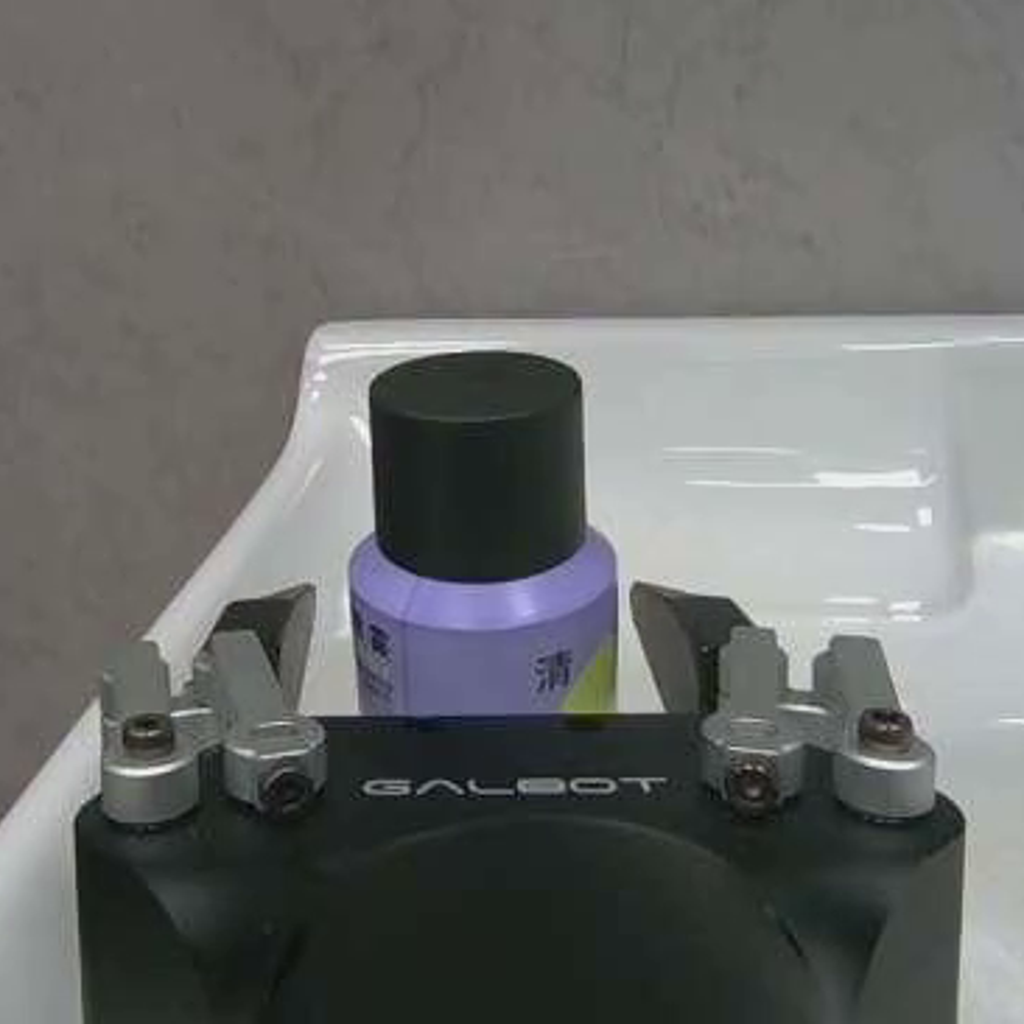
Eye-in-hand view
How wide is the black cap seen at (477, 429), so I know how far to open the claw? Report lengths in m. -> Roughly 0.032 m.
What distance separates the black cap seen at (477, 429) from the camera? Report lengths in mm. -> I'd say 159 mm.
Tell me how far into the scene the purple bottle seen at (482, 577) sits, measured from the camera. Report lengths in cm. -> 16.6 cm.
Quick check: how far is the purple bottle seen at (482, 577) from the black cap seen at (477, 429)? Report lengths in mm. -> Close to 24 mm.
